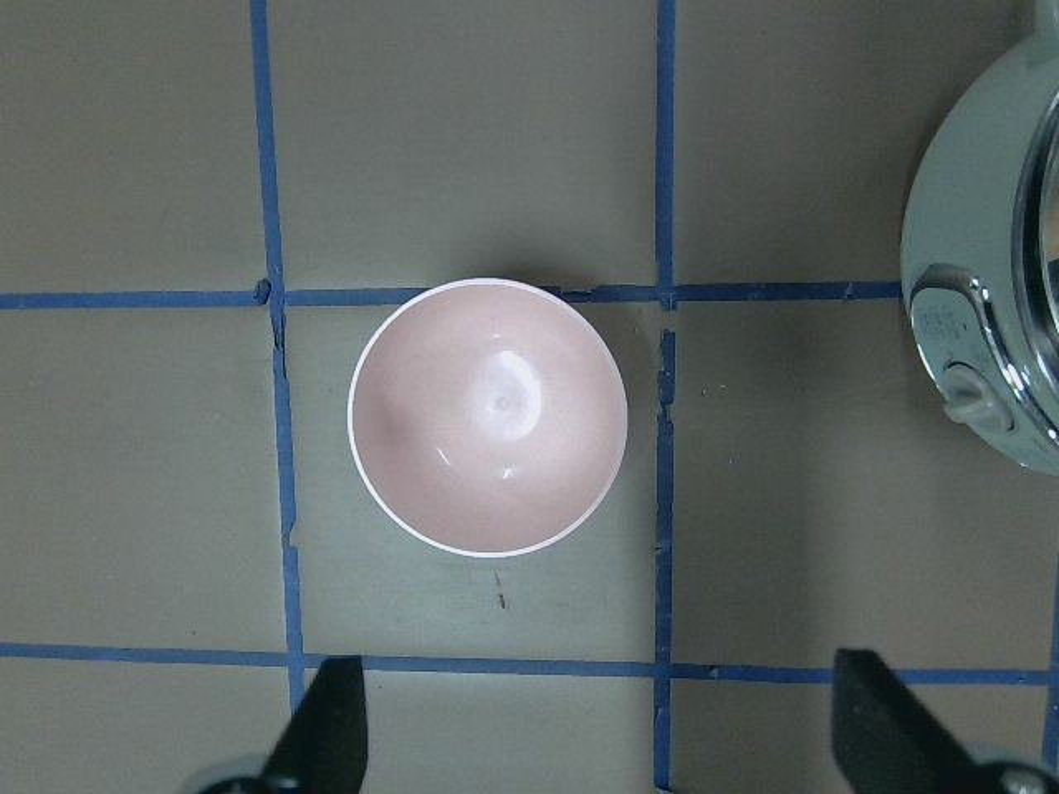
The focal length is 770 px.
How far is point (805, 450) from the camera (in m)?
0.460
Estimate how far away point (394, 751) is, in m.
0.510
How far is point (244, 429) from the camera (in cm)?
48.8
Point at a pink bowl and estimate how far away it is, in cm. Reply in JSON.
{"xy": [488, 419], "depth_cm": 46.8}
